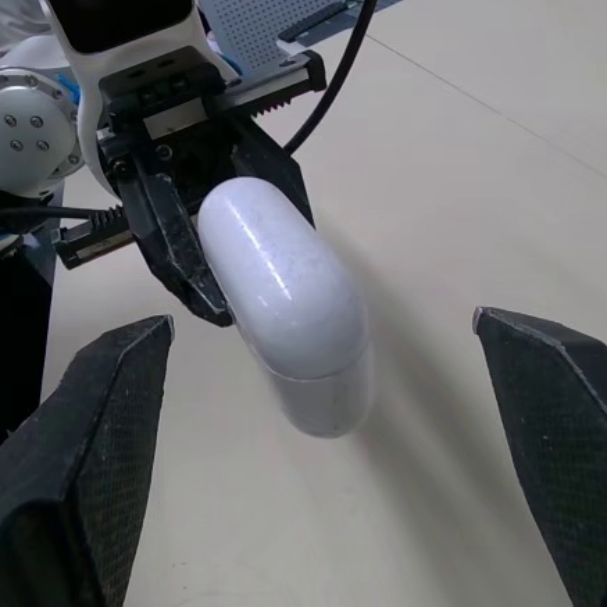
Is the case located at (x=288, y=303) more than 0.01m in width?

yes

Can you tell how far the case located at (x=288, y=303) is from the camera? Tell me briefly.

0.088m from the camera.

